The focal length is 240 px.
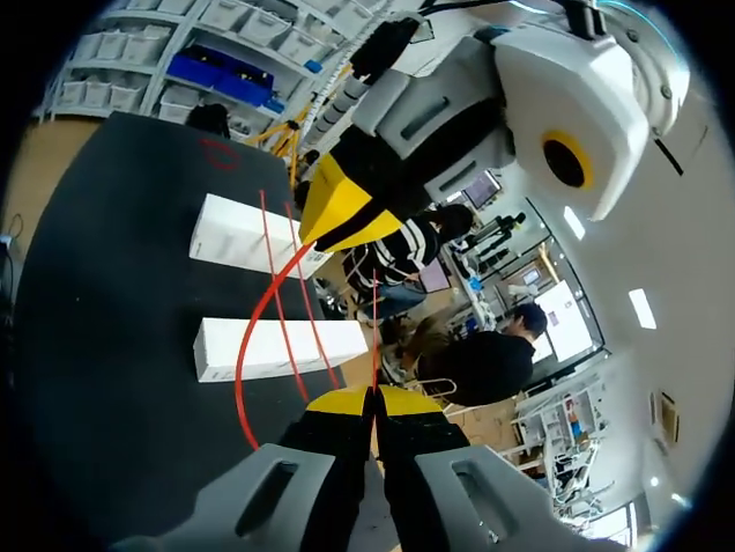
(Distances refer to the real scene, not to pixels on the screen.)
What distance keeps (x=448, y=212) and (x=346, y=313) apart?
1018mm

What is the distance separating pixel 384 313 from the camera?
1729mm

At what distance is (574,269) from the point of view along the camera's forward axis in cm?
408.8

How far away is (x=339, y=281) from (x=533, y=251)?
16.051 feet

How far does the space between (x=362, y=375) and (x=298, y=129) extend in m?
1.876

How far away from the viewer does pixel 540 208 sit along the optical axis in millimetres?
4488

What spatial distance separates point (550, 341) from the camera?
5.092 feet

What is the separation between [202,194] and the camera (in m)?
0.449

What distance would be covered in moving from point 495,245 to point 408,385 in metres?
3.127

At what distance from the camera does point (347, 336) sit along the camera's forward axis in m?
0.408

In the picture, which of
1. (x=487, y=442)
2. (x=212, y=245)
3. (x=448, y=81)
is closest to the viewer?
(x=448, y=81)

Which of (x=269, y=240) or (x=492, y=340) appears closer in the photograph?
(x=269, y=240)

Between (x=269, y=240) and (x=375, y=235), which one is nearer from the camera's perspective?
(x=375, y=235)

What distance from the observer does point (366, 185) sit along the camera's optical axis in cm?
10.3

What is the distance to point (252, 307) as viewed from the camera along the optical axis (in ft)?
1.385

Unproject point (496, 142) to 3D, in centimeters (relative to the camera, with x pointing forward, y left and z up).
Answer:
(10.1, -6.7, 7.1)

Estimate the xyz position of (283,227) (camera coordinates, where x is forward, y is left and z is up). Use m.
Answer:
(0.435, 0.158, 0.092)

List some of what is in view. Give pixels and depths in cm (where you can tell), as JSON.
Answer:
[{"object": "thin tape", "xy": [375, 333]}, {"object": "blocks", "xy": [282, 346], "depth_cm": 30.9}]
